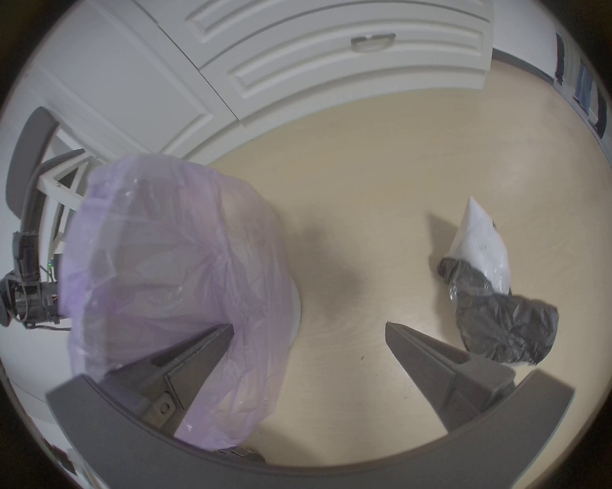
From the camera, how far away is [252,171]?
1.318 feet

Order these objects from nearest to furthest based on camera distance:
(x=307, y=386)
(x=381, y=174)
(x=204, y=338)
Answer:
(x=204, y=338)
(x=307, y=386)
(x=381, y=174)

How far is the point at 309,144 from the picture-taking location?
1.176 feet

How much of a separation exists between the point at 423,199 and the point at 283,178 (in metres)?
0.277

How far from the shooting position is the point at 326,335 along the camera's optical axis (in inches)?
8.52

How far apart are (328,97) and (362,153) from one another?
23.5 cm

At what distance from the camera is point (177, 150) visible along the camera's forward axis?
421 millimetres

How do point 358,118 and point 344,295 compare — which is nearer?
point 344,295

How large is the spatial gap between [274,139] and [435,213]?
0.435m

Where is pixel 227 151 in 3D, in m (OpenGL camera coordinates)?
(-0.268, 0.321, -0.489)

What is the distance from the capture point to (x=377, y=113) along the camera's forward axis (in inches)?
12.70

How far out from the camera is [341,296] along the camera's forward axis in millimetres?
228

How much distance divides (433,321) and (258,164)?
48.9 centimetres

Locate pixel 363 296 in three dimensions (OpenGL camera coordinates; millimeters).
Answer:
(80, -72, -217)

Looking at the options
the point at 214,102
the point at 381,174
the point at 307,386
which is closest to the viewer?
the point at 307,386

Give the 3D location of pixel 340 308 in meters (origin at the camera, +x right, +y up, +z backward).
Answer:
(0.049, -0.090, -0.223)

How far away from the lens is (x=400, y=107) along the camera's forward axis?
306mm

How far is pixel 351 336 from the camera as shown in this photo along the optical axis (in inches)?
8.05

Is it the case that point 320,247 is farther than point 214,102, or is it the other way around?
point 214,102

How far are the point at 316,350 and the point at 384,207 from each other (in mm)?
242

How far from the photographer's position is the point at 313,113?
40.3cm

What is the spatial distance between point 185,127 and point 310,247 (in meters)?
0.520

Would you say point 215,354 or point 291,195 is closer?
point 215,354
